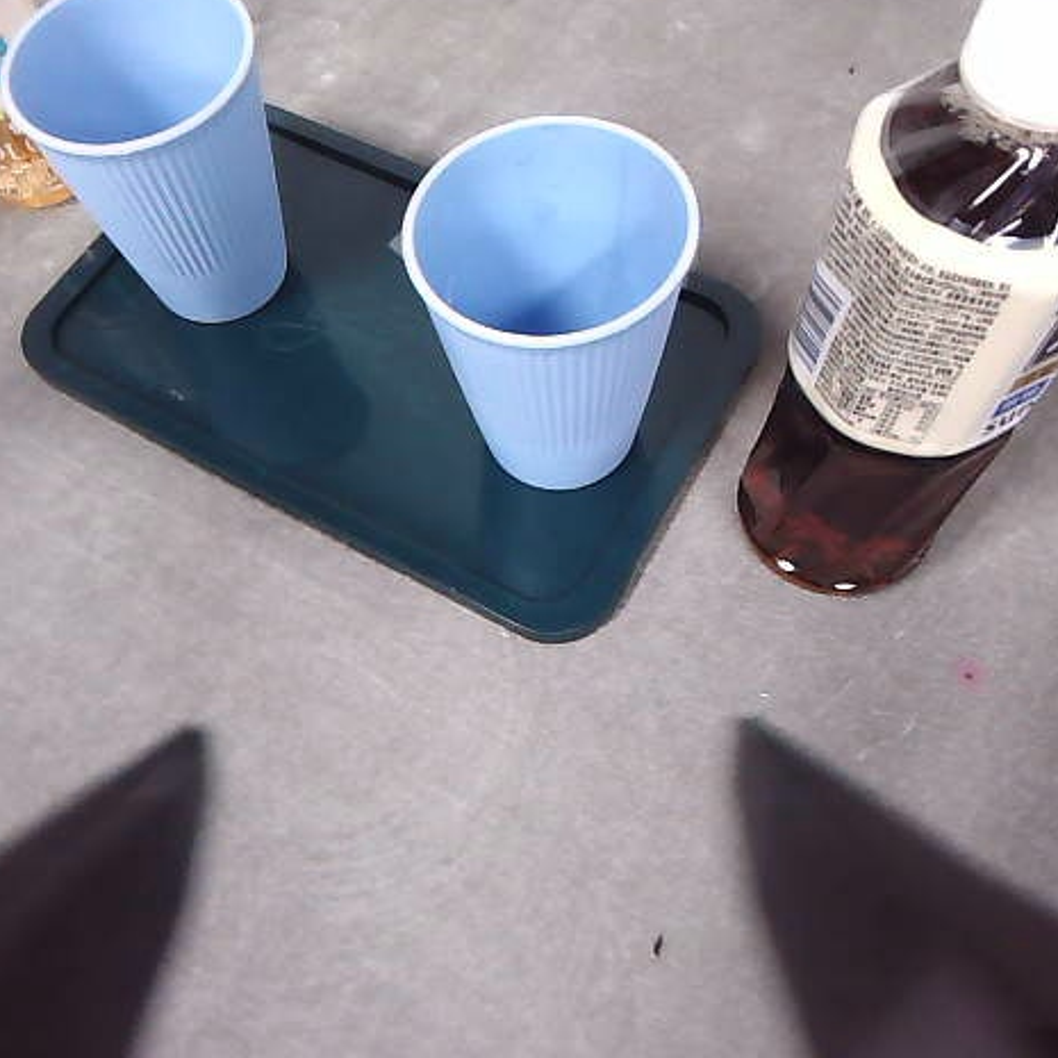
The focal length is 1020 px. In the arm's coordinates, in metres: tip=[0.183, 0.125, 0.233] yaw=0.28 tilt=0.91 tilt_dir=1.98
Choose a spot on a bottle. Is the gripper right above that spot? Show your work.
Bottle: pixel (990, 221)
Spot straight below the gripper: (571, 968)
Error right in the image ~ 0.092 m
Error up in the image ~ 0.110 m
Image right, in the arm's axes = (cos(yaw), sin(yaw)) = (cos(0.28), sin(0.28)) = (0.961, 0.276)
Image up, in the arm's axes = (-sin(yaw), cos(yaw)) = (-0.276, 0.961)
Move = error right * image right + error up * image up = 0.092 * (0.961, 0.276) + 0.110 * (-0.276, 0.961) = (0.058, 0.131) m
Goal = tip + move = (0.183, 0.125) + (0.058, 0.131) = (0.241, 0.256) m
Length of the move = sqrt(0.058**2 + 0.131**2) = 0.143 m
Lined up (within 0.02 m)? 0.143 >= 0.02, so no
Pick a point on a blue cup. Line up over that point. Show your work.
Blue cup: pixel (133, 80)
Spot straight below the gripper: (571, 968)
Error right in the image ~ -0.142 m
Error up in the image ~ 0.284 m
Image right, in the arm's axes = (cos(yaw), sin(yaw)) = (cos(0.28), sin(0.28)) = (0.961, 0.276)
Image up, in the arm's axes = (-sin(yaw), cos(yaw)) = (-0.276, 0.961)
Move = error right * image right + error up * image up = -0.142 * (0.961, 0.276) + 0.284 * (-0.276, 0.961) = (-0.215, 0.234) m
Goal = tip + move = (0.183, 0.125) + (-0.215, 0.234) = (-0.032, 0.359) m
Length of the move = sqrt((-0.215)**2 + 0.234**2) = 0.318 m
Lined up before moving (within 0.02 m)? 0.318 >= 0.02, so no
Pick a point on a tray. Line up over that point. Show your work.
Tray: pixel (319, 403)
Spot straight below the gripper: (571, 968)
Error right in the image ~ -0.089 m
Error up in the image ~ 0.199 m
Image right, in the arm's axes = (cos(yaw), sin(yaw)) = (cos(0.28), sin(0.28)) = (0.961, 0.276)
Image up, in the arm's axes = (-sin(yaw), cos(yaw)) = (-0.276, 0.961)
Move = error right * image right + error up * image up = -0.089 * (0.961, 0.276) + 0.199 * (-0.276, 0.961) = (-0.140, 0.167) m
Goal = tip + move = (0.183, 0.125) + (-0.140, 0.167) = (0.043, 0.292) m
Length of the move = sqrt((-0.140)**2 + 0.167**2) = 0.218 m
Lined up before moving (within 0.02 m)? 0.218 >= 0.02, so no
